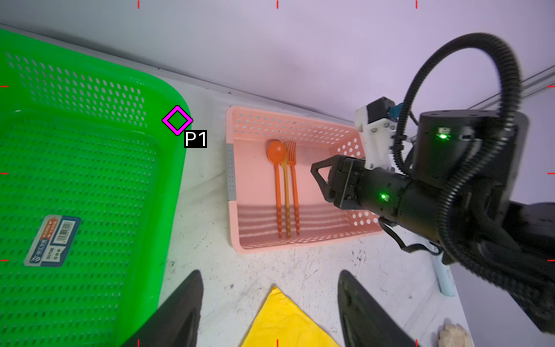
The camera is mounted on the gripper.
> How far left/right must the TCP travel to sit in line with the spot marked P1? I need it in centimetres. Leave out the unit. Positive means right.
-12.4
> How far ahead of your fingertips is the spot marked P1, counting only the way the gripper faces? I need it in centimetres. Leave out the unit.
20.2
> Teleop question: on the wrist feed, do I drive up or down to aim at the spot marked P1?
up
